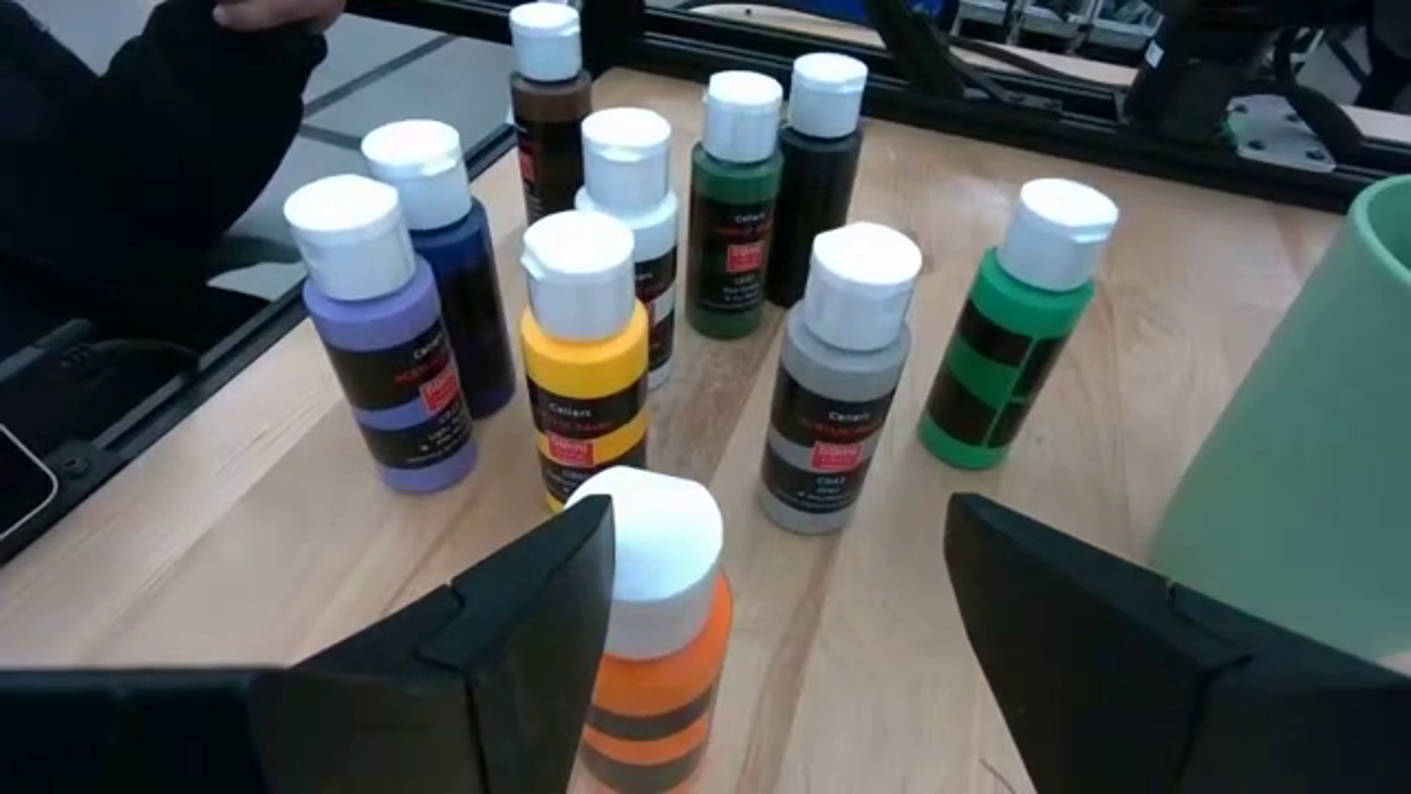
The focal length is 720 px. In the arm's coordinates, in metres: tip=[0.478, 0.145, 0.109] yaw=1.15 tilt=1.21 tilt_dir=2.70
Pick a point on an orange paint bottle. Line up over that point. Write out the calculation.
Orange paint bottle: at (651, 629)
Where the gripper would land: (734, 790)
Offset right in the picture ≈ -0.019 m
Offset up in the picture ≈ -0.006 m (measured in the arm's xy plane; from this camera angle, the point appears above the landing spot)
Picture right, in the arm's axes = (cos(yaw), sin(yaw)) = (cos(1.15), sin(1.15)) = (0.408, 0.913)
Picture up, in the arm's axes = (-sin(yaw), cos(yaw)) = (-0.913, 0.408)
Move = offset right × picture right + offset up × picture up = -0.019 × (0.408, 0.913) + (-0.006) × (-0.913, 0.408) = (-0.002, -0.020) m
New position = tip + move = (0.478, 0.145) + (-0.002, -0.020) = (0.476, 0.125) m
Length of the move = √((-0.002)² + (-0.020)²) = 0.02010 m
Lined up before the move (within 0.02 m)? 0.02010 ≥ 0.02, so no
